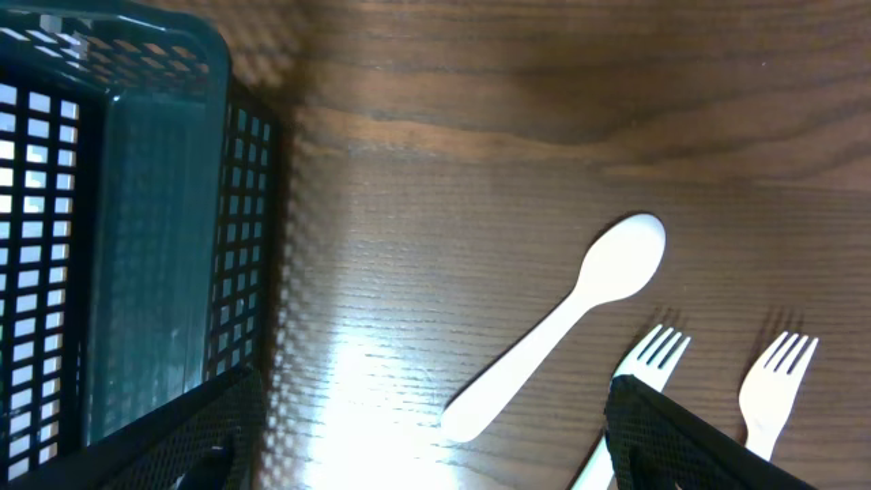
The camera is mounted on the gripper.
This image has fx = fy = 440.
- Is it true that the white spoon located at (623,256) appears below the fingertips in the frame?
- no
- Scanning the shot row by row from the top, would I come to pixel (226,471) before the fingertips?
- no
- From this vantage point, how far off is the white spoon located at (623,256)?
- 23.0 cm
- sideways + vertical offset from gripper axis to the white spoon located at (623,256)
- 10.0 cm right, 3.1 cm down
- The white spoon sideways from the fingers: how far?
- 10.0 cm right
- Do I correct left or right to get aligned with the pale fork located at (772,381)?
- right
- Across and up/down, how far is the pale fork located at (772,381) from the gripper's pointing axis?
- 17.8 cm right, 9.0 cm down
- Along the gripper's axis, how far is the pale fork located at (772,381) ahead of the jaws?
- 10.8 cm
